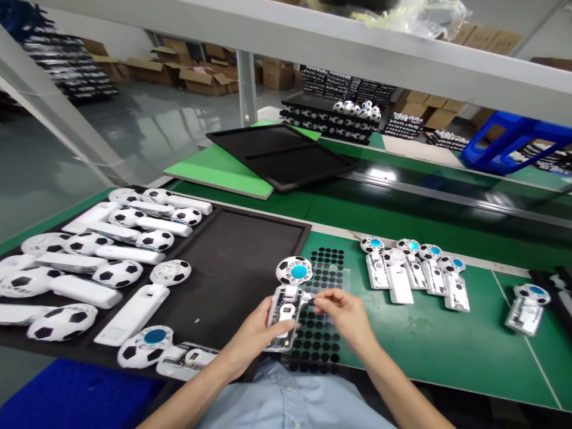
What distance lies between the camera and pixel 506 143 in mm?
810

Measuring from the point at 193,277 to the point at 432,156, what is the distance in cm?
142.5

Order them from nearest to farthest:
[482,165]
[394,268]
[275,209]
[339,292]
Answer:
[339,292] < [394,268] < [275,209] < [482,165]

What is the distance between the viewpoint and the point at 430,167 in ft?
3.205

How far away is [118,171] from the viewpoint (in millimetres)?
570

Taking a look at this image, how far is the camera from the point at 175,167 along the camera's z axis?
28.41 inches

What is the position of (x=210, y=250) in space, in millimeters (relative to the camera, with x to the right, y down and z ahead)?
(-176, 117, 497)

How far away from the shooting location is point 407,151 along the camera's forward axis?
1.028m

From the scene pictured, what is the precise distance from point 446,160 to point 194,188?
138.5 cm

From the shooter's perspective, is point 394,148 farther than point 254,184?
Yes

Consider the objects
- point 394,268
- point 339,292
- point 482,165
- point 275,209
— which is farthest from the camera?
point 482,165

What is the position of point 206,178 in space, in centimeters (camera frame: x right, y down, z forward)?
(-25.8, -16.3, 68.3)

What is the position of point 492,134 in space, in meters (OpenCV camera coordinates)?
(2.976, -1.532, 2.139)

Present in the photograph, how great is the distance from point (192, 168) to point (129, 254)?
412 millimetres

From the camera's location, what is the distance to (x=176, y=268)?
0.419 metres

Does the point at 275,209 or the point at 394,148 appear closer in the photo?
the point at 275,209

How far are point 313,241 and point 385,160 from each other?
40.82 inches

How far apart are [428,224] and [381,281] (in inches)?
14.57

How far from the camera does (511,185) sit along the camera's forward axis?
34.82 inches

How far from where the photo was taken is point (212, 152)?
796mm

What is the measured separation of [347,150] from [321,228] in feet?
2.968

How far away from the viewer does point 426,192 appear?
0.736 meters
